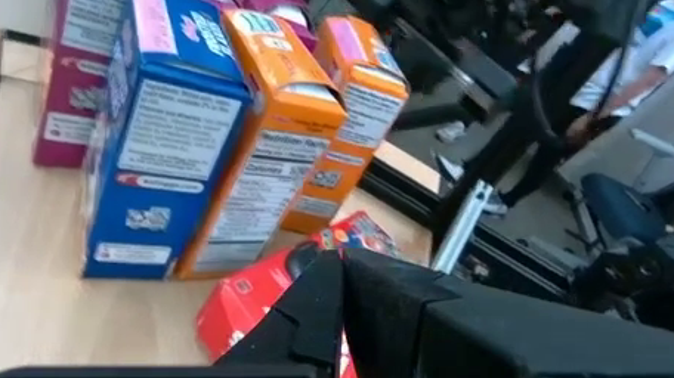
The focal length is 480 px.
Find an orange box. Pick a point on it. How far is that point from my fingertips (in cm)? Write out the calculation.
Where the fingertips would meet: pixel (339, 271), depth ≈ 11.0 cm
Orange box: pixel (352, 52), depth ≈ 22.0 cm
Forward = object depth − fingertip depth = 22.0 − 11.0 = 11.0 cm
Right of the fingertips ≈ 1.6 cm
Down from the fingertips ≈ -8.1 cm
Distance = √(forward² + right² + down²) = √(11.0² + 1.6² + (-8.1)²) = 13.8 cm
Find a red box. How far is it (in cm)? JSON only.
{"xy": [247, 293], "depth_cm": 21.5}
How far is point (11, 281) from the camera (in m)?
0.22
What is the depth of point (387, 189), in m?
0.72
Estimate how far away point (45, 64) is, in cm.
25.5
